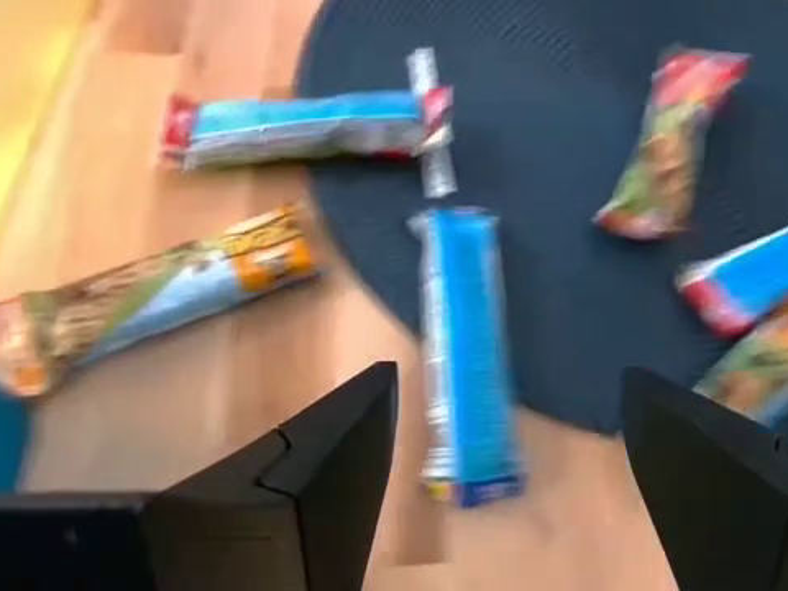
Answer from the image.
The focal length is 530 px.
the wrapper at x=61, y=327 side-to-side offset from the fingertips (millimetres) = 167 left
TCP approach offset of the wrapper at x=61, y=327 (millimetres) = 88
